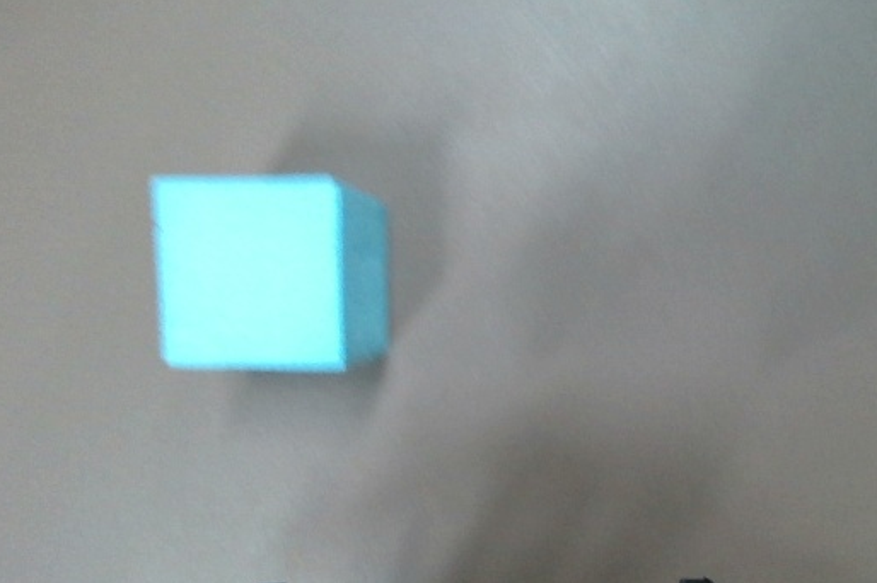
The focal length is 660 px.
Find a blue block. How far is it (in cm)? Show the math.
Position in the image: (273, 263)
Edge pixels: (270, 176), (270, 369)
Span in pixels = 369 - 176 = 193 px
Real span: about 6.1 cm
Depth = focal length * real span / span in pixels = 660 * 6.1 / 193 = 20.9 cm
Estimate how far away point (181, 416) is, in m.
0.276
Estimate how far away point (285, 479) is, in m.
0.277
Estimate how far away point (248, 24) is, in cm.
25.8
